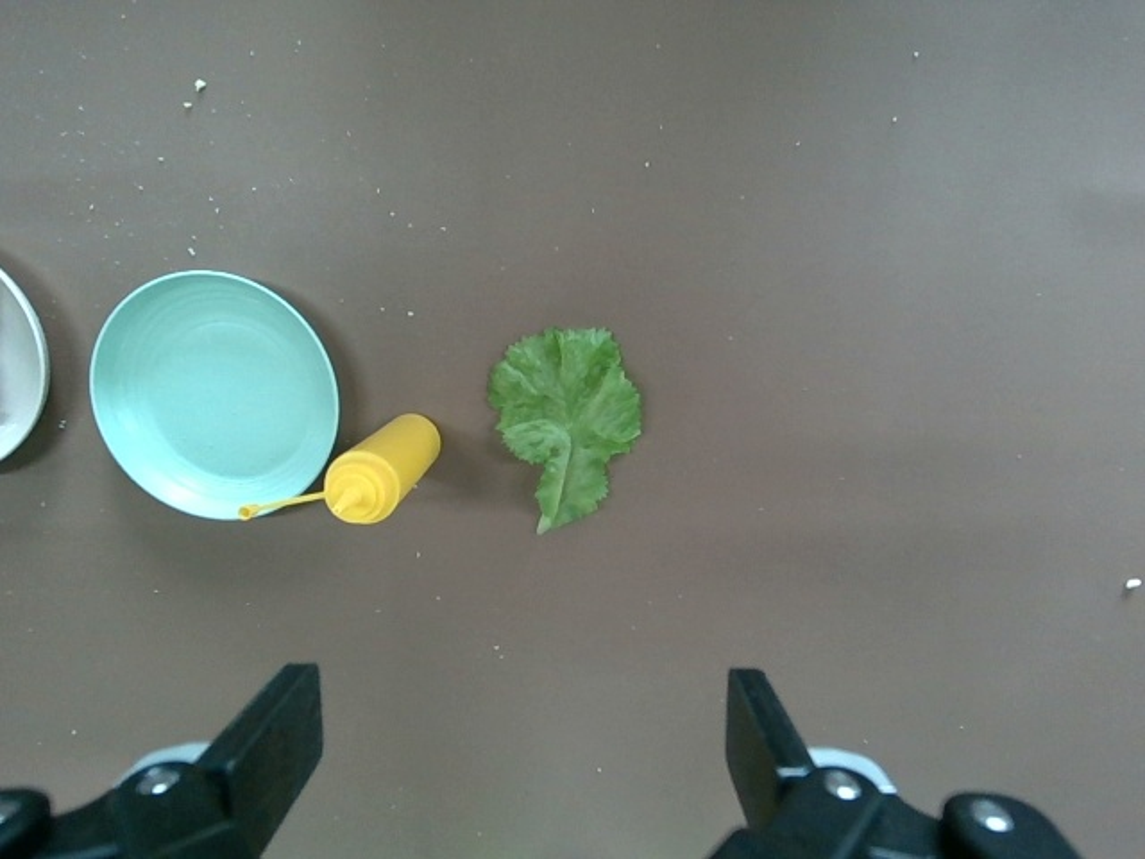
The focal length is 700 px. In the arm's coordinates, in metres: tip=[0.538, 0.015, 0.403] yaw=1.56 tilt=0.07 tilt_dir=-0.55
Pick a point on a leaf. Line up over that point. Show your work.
Leaf: pixel (566, 401)
Where the gripper would land: (576, 421)
Gap right in the image ≈ -0.008 m
Gap up in the image ≈ 0.015 m
Image right, in the arm's axes = (cos(yaw), sin(yaw)) = (cos(1.56), sin(1.56)) = (0.011, 1.000)
Image up, in the arm's axes = (-sin(yaw), cos(yaw)) = (-1.000, 0.011)
Move = gap right × image right + gap up × image up = -0.008 × (0.011, 1.000) + 0.015 × (-1.000, 0.011) = (-0.015, -0.008) m
New position = tip + move = (0.538, 0.015) + (-0.015, -0.008) = (0.523, 0.007) m
Distance to move = √((-0.015)² + (-0.008)²) = 0.017 m
Lined up before moving (within 0.02 m)? 0.017 < 0.02, so yes
